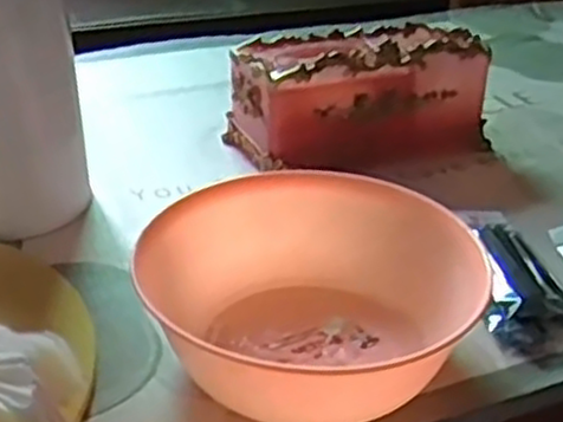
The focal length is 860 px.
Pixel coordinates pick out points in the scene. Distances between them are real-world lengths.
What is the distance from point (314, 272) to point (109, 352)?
6.71 inches

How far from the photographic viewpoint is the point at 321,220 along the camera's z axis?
2.252 feet

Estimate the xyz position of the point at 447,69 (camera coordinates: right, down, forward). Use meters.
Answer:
(0.173, -0.148, 0.887)

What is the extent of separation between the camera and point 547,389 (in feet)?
2.056

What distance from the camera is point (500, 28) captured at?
1320mm

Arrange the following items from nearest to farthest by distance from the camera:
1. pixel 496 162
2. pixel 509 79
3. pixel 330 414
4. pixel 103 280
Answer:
pixel 330 414
pixel 103 280
pixel 496 162
pixel 509 79

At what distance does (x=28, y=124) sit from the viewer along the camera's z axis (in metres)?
0.760

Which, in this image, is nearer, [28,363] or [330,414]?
[28,363]

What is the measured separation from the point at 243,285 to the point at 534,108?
0.546 meters

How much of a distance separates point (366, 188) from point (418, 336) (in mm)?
120

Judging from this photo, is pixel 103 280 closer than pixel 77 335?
No

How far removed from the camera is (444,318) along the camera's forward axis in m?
0.635

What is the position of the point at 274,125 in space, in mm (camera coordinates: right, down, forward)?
(-6, -85, 854)

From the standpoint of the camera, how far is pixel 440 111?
900 millimetres

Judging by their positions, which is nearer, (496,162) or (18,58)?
(18,58)

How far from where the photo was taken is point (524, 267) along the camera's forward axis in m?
0.715

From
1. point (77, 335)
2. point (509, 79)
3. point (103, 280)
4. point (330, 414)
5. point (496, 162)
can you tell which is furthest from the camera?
point (509, 79)

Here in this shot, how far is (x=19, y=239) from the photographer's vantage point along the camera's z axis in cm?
77.1

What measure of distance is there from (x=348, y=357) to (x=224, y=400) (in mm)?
102

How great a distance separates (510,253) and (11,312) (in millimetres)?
409

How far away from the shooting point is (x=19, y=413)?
0.501 meters

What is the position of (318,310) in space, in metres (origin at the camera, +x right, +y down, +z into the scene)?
(0.029, 0.077, 0.674)

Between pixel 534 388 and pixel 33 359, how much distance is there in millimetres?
349
